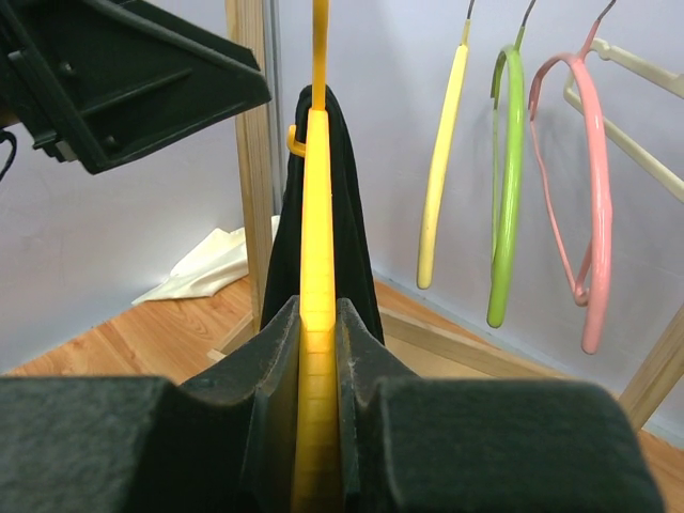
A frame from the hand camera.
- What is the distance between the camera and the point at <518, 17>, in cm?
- The point at <518, 17> sits about 53.2 centimetres away.
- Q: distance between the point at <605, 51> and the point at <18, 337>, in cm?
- Somewhere around 93.8 centimetres.
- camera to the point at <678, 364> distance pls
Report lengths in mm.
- Depth: 397 millimetres.
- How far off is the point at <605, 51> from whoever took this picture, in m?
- Looks like 0.408 metres.
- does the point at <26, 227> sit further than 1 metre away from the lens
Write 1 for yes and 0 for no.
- 0
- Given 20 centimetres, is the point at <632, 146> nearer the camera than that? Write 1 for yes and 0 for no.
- 0
